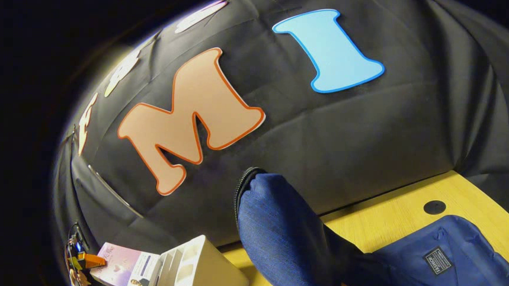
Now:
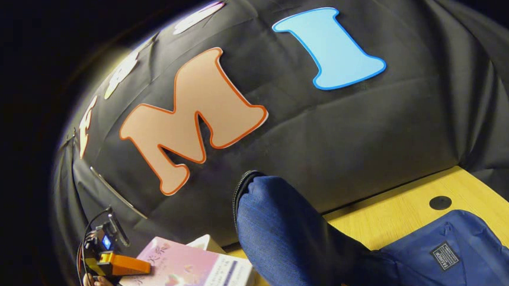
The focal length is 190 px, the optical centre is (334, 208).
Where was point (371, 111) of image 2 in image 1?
[368, 115]
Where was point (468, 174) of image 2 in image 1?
[463, 179]
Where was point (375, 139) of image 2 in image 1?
[372, 143]
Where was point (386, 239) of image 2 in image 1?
[379, 243]
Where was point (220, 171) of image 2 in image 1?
[217, 172]
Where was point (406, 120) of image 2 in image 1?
[403, 124]
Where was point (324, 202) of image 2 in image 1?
[320, 205]
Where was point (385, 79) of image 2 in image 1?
[383, 83]
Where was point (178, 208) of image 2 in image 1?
[174, 208]
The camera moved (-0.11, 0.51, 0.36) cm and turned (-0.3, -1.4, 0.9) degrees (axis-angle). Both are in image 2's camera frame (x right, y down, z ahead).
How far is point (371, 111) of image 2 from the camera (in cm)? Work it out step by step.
Match in image 1: (368, 115)
Lens distortion: too large to triangulate
Estimated depth ≈ 34.3 cm
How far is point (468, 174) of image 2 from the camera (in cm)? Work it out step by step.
Match in image 1: (463, 179)
Lens distortion: too large to triangulate
Estimated depth ≈ 42.6 cm
